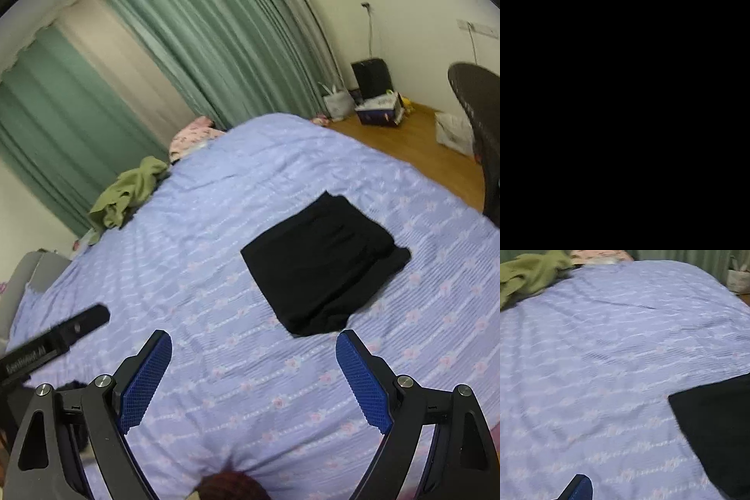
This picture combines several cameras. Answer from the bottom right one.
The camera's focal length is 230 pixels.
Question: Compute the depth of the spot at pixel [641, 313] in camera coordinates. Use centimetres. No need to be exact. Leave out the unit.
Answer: 78

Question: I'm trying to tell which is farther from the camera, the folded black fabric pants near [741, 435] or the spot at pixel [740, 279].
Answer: spot at pixel [740, 279]

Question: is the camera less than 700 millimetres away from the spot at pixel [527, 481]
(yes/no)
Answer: Yes

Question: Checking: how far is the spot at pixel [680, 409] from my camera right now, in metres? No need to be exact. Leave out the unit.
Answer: 0.47

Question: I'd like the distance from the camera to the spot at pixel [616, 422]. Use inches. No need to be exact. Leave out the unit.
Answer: 18

